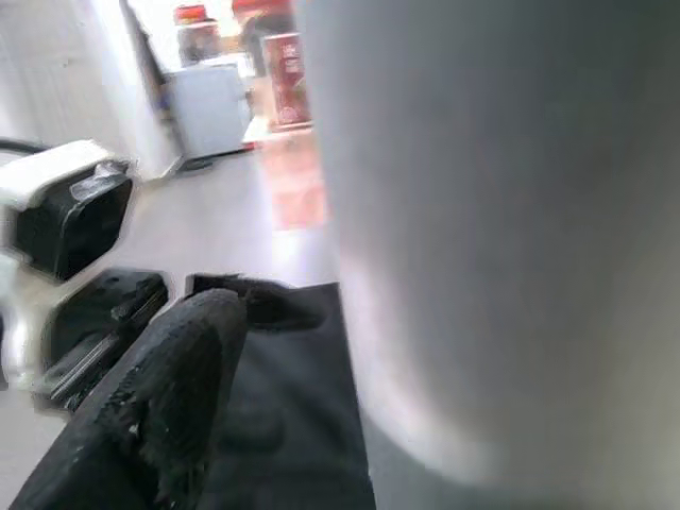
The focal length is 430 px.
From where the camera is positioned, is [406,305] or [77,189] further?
[77,189]

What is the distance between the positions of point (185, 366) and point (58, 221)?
0.123 meters

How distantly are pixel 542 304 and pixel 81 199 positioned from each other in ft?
0.558

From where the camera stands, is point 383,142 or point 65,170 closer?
point 383,142

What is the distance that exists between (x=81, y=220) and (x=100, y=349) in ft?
0.184

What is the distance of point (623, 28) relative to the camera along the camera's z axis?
0.035 m

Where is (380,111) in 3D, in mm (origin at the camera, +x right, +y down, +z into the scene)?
(6, -22, 67)

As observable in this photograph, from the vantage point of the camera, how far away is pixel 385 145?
67 millimetres

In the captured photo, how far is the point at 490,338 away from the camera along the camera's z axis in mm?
59

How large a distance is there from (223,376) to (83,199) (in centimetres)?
12.2

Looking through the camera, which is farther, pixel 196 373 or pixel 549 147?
pixel 196 373

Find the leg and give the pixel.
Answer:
(511,213)

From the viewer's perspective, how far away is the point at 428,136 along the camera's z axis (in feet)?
0.185

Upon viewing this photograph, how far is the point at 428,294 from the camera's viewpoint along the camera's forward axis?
62 mm

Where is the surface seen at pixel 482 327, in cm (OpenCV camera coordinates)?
(1.9, 1.0, 5.8)

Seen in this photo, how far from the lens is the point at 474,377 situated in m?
0.064

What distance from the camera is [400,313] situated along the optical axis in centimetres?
6.9

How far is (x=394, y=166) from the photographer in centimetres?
6.5
